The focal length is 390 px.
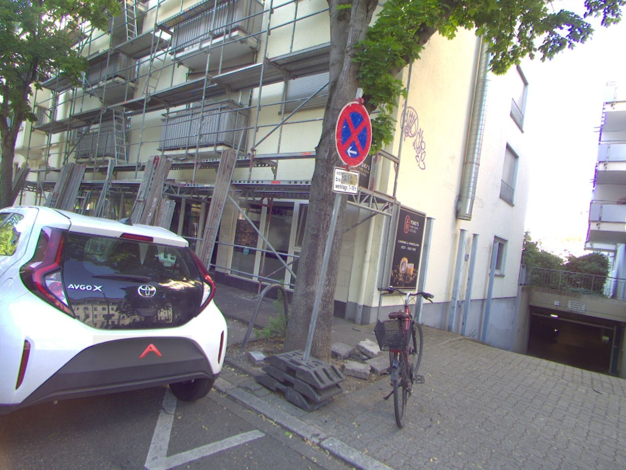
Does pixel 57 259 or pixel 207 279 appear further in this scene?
pixel 207 279

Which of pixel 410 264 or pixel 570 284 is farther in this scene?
pixel 570 284

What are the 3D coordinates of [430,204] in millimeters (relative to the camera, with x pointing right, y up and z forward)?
(2708, 682, 8903)

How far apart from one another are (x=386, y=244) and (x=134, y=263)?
506 centimetres

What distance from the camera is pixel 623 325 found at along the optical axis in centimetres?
1790

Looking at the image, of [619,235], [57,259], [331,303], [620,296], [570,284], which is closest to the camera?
[57,259]

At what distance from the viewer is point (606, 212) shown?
17743 millimetres

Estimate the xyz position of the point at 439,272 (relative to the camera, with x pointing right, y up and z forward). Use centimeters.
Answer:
(318, -91, 966)

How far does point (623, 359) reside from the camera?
57.9 ft

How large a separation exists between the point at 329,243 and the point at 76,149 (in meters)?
15.2

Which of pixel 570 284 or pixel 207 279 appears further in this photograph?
pixel 570 284

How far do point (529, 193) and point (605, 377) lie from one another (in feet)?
33.6

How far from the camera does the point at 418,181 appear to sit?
834 cm

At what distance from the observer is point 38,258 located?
2.52 meters

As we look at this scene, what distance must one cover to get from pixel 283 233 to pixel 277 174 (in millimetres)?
3230

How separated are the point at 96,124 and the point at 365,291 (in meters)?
14.4

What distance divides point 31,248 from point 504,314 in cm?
1604

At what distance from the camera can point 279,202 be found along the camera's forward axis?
9359 millimetres

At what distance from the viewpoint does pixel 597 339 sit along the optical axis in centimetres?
3168

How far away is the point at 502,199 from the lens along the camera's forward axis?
528 inches

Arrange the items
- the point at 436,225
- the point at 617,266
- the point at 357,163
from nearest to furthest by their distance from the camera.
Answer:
1. the point at 357,163
2. the point at 436,225
3. the point at 617,266

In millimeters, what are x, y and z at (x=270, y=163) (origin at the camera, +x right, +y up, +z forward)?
(-931, 1536, 8664)

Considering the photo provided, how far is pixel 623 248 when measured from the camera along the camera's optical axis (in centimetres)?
2346
